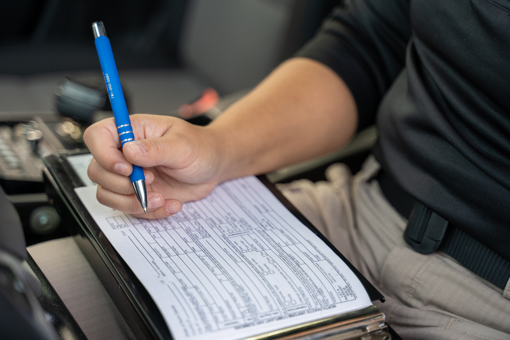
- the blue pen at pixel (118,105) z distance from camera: 38.3 centimeters
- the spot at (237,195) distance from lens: 44.2 centimeters
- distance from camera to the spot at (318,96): 51.2 centimeters
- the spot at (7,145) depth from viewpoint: 51.8 centimeters
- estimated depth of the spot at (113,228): 37.8 centimeters
